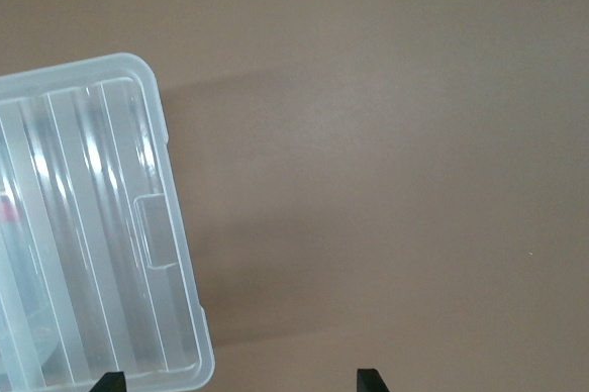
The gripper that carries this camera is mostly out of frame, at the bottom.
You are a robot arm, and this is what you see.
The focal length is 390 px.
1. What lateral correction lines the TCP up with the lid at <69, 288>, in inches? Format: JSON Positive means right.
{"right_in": -10}
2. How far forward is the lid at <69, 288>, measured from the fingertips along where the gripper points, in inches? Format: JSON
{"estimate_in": 14}
